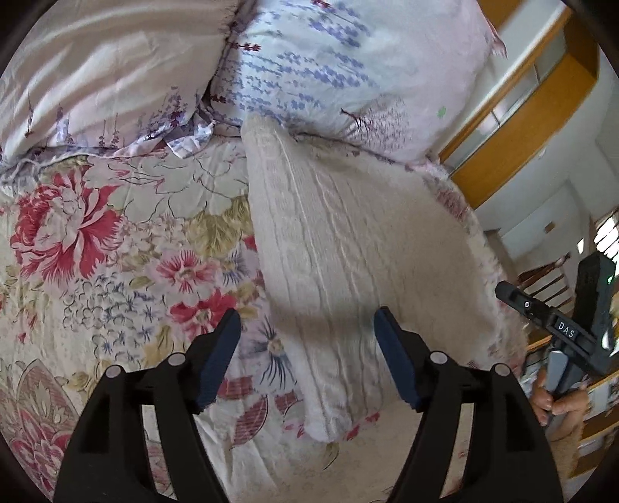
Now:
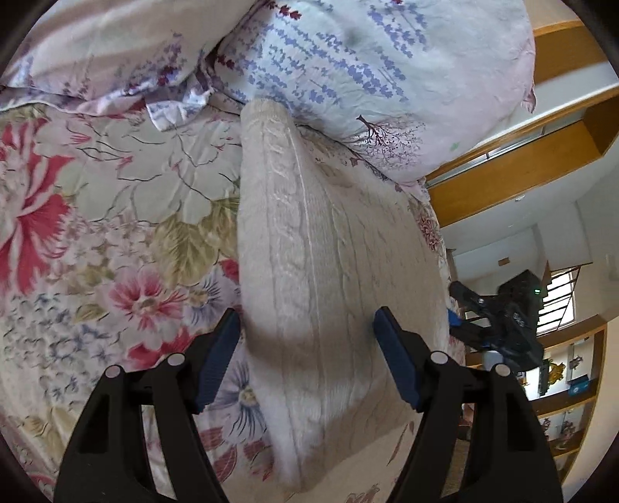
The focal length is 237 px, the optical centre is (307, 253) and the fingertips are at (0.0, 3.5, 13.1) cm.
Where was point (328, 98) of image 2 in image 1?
[308, 103]
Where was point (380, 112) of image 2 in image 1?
[357, 101]
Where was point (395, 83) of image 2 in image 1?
[357, 72]
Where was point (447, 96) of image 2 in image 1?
[408, 68]
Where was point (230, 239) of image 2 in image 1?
[249, 222]
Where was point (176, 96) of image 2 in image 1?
[188, 133]
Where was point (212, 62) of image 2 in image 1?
[208, 101]
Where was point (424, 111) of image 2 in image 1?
[395, 88]
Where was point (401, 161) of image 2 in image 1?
[397, 140]
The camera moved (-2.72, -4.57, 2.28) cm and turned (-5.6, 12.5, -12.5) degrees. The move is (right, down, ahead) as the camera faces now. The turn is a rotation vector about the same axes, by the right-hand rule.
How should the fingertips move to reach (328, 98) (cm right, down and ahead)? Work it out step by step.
Match in image 1: (308, 103)
Lens distortion: too large to triangulate
Depth ≈ 18.5 cm
Right of the camera ≈ 1.9 cm
Down from the camera ≈ -14.3 cm
Offset = (right, down, depth) - fingertips = (1.9, -14.3, 18.5) - (0.0, 3.5, 13.1) = (1.9, -17.8, 5.4) cm
Between the fingers? no
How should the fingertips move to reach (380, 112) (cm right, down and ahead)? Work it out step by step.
Match in image 1: (357, 101)
Lens distortion: too large to triangulate
Depth ≈ 21.0 cm
Right of the camera ≈ 7.6 cm
Down from the camera ≈ -14.9 cm
Offset = (right, down, depth) - fingertips = (7.6, -14.9, 21.0) - (0.0, 3.5, 13.1) = (7.6, -18.4, 7.9) cm
Between the fingers? no
